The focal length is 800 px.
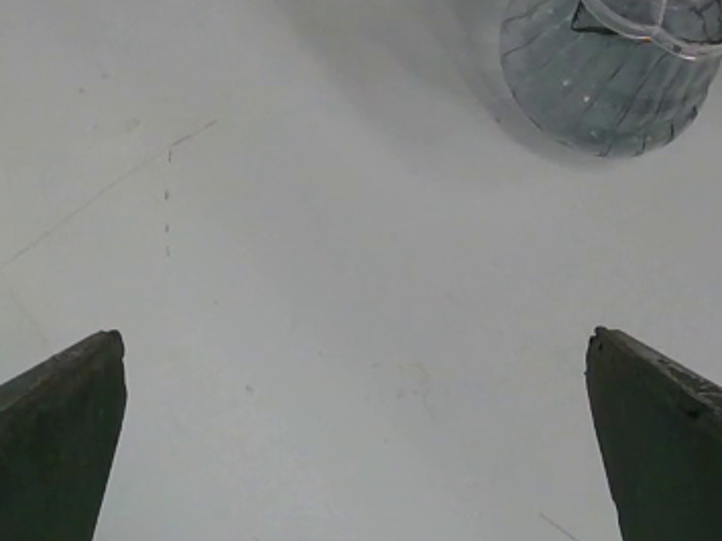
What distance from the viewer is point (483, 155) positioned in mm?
396

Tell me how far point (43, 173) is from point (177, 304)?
8.7cm

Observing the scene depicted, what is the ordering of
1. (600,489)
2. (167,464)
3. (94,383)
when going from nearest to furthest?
(94,383) → (167,464) → (600,489)

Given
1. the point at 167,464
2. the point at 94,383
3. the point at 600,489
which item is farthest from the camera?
the point at 600,489

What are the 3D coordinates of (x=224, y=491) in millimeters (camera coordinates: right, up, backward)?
(-59, -95, -344)

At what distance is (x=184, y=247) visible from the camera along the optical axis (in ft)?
1.20

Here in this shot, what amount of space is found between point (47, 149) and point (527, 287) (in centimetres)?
23.5

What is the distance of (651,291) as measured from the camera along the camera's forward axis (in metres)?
0.39

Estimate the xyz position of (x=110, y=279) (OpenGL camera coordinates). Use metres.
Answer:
(-0.112, -0.004, -0.356)

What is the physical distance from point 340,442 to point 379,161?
0.14 m

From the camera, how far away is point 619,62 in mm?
336

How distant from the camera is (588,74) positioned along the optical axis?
1.148 feet

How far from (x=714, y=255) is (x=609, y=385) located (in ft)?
0.98

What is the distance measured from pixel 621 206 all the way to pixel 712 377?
9.5 cm

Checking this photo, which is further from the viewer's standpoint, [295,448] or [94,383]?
[295,448]

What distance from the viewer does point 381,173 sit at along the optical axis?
38.6 centimetres

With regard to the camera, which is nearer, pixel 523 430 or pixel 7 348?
pixel 7 348

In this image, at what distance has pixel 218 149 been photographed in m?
0.38

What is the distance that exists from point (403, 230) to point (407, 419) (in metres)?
0.09

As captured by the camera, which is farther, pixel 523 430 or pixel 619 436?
pixel 523 430

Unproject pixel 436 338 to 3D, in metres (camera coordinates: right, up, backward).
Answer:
(0.035, -0.032, -0.372)

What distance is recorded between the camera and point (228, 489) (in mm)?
344

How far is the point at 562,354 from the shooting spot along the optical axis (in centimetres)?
37.9
